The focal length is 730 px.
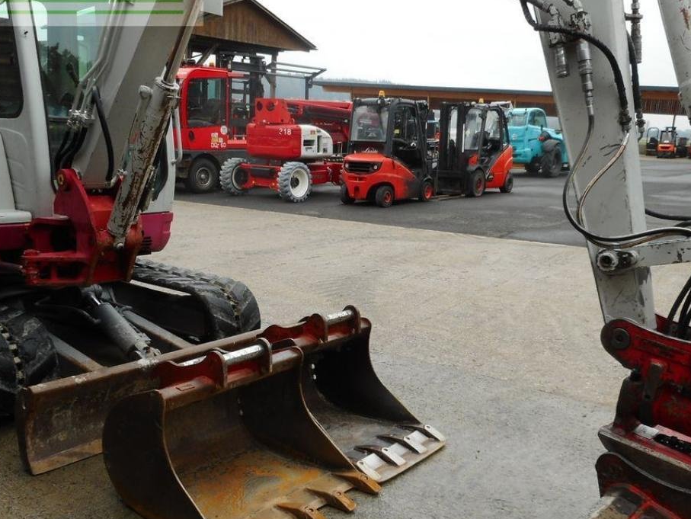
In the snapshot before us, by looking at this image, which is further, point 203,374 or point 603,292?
point 203,374

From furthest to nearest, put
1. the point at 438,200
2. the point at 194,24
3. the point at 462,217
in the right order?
the point at 438,200, the point at 462,217, the point at 194,24

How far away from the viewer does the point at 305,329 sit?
3847 millimetres

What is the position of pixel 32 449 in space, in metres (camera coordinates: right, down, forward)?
(-1.47, 0.89, 3.47)

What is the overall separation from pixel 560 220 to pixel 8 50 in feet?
36.5

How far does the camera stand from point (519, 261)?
931 centimetres

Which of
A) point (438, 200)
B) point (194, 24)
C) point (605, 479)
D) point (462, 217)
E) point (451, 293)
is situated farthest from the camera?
point (438, 200)

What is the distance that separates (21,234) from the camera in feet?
14.0

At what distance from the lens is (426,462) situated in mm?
3769

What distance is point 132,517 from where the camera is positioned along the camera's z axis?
320 cm

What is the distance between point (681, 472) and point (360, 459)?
166 centimetres

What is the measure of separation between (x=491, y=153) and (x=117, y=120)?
585 inches

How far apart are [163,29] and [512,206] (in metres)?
13.1

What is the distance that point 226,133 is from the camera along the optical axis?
17233mm

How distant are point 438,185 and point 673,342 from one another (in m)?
15.5

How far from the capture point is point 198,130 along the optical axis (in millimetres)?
16780

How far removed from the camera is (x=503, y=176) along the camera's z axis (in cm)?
1858

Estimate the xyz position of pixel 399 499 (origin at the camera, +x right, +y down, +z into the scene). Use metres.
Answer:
(0.25, 1.12, 3.39)

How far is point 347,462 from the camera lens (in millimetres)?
3496

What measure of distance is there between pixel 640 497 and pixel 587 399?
92.8 inches

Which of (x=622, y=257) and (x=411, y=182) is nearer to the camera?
(x=622, y=257)

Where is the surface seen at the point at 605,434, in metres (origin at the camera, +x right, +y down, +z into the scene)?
(0.91, 0.61, 2.53)

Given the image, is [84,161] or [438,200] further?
[438,200]
